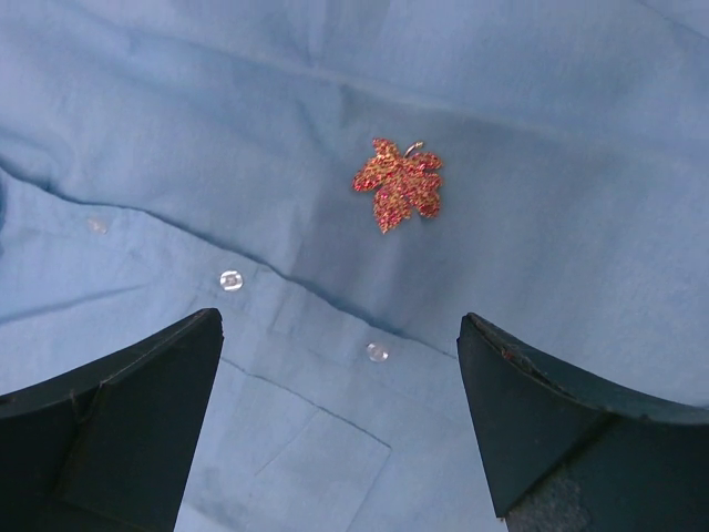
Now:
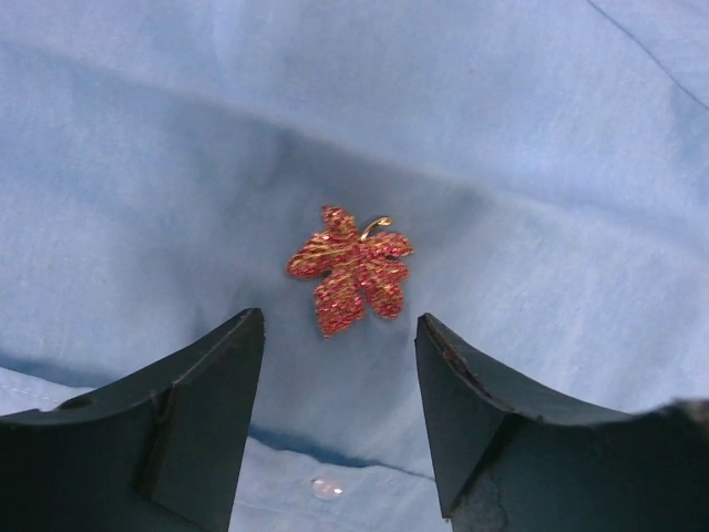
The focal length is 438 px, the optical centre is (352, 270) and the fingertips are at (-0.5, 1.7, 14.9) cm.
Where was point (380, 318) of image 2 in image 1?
[422, 217]
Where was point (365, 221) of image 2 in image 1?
[406, 145]
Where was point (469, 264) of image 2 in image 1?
[490, 176]
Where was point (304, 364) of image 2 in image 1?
[366, 251]
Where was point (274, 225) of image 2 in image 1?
[344, 152]
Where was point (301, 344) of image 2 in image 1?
[364, 237]
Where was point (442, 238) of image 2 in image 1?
[467, 156]
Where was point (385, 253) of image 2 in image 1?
[422, 169]
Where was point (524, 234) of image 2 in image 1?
[534, 152]
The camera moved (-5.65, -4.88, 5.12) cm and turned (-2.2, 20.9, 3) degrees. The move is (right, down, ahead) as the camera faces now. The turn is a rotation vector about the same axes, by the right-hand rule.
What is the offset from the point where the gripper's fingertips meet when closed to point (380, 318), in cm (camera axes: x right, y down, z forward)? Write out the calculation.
Match in image 1: (422, 217)
Lens distortion: small
With the camera's turn undone = (422, 217) rotated by (2.2, -20.9, -3) degrees = (257, 200)
Shift in x = 257 - 380 = -123 px
Pixels from centre = 257 - 352 = -95 px
Depth = (focal length · move right - pixels from centre · move ahead) / shift = (438 · (-5.65) - (-95) · 5.12) / (-123) = (-2474.7 - (-486.4)) / (-123) = -1988.3 / (-123) = 16.2 cm
Right of the camera = (x - centre x) · depth / focal length = (380 - 352) · 16.2 / 438 = 1.0 cm
Down from the camera = (y - centre y) · depth / focal length = (318 - 270) · 16.2 / 438 = 1.8 cm
From the fingertips = (right, down, depth) - fingertips = (1.0, 1.8, 16.2) - (-0.5, 1.7, 14.9) = (1.5, 0.1, 1.3) cm
Is that point where the fingertips would close? maybe
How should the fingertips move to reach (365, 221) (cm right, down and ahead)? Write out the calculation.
Match in image 1: (406, 145)
Lens distortion: small
With the camera's turn undone = (406, 145) rotated by (2.2, -20.9, -3) degrees = (236, 125)
Shift in x = 236 - 365 = -129 px
Pixels from centre = 236 - 352 = -116 px
Depth = (focal length · move right - pixels from centre · move ahead) / shift = (438 · (-5.65) - (-116) · 5.12) / (-129) = (-2474.7 - (-593.92)) / (-129) = -1880.78 / (-129) = 14.6 cm
Right of the camera = (x - centre x) · depth / focal length = (365 - 352) · 14.6 / 438 = 0.4 cm
Down from the camera = (y - centre y) · depth / focal length = (221 - 270) · 14.6 / 438 = -1.6 cm
From the fingertips = (right, down, depth) - fingertips = (0.4, -1.6, 14.6) - (-0.5, 1.7, 14.9) = (0.9, -3.3, -0.3) cm
Is that point where the fingertips would close? no
